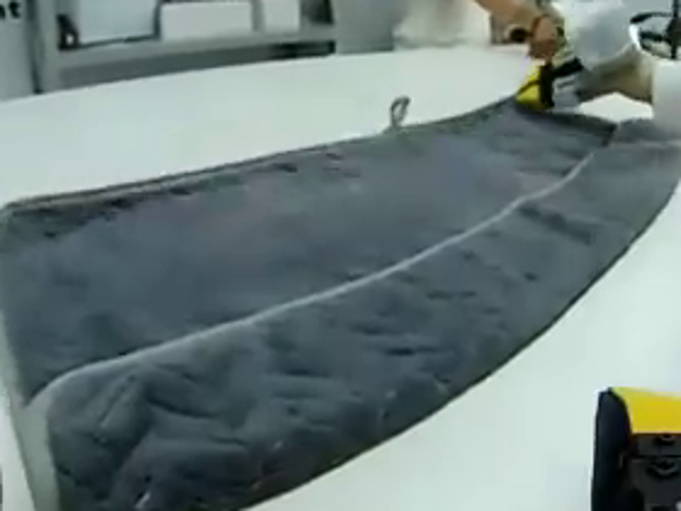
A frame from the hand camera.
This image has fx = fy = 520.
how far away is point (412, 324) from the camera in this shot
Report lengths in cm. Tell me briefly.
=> Its depth is about 23 centimetres.
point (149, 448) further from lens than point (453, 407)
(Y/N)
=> N
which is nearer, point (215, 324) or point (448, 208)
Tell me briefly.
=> Point (215, 324) is in front.
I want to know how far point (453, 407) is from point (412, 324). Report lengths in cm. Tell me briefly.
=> roughly 5 centimetres
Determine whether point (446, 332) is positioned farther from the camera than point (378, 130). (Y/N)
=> N
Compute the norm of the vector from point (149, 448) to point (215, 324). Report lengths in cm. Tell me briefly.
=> roughly 8 centimetres
